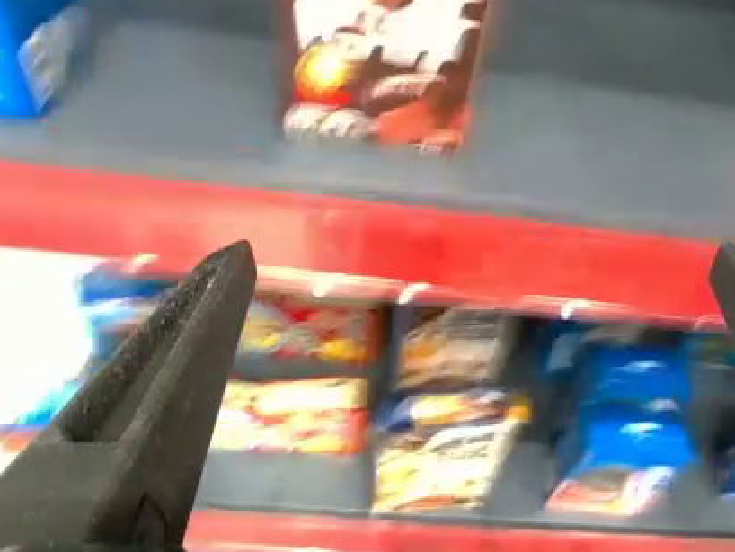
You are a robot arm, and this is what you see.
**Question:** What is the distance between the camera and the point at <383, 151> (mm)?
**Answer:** 287mm.

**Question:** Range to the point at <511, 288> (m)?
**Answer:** 0.275m.

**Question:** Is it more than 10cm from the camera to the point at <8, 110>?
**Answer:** Yes.

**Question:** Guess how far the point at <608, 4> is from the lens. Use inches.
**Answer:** 17.1in.

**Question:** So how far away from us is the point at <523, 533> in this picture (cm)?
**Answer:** 56.4cm.

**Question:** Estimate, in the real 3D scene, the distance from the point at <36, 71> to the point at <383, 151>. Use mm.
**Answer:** 157mm.

